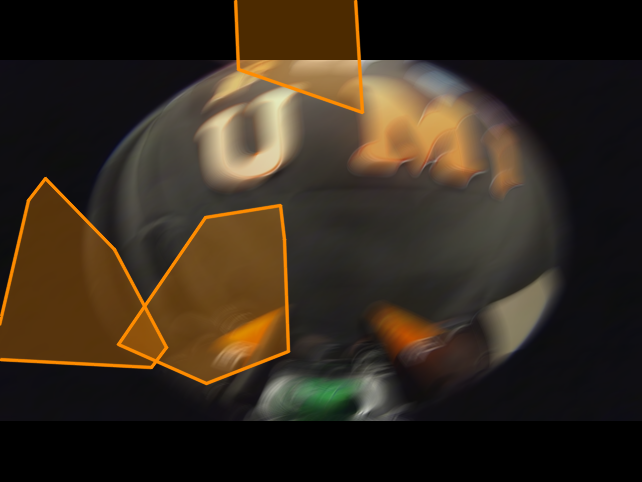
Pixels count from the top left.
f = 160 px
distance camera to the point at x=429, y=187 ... 32.3 centimetres
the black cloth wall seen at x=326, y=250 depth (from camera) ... 45.7 centimetres
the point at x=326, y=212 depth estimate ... 39.6 centimetres
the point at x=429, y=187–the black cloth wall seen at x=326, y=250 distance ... 34.7 centimetres
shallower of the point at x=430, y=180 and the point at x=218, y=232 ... the point at x=430, y=180
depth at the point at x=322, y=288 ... 53.9 centimetres
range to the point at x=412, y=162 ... 29.6 centimetres
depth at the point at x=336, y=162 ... 32.3 centimetres
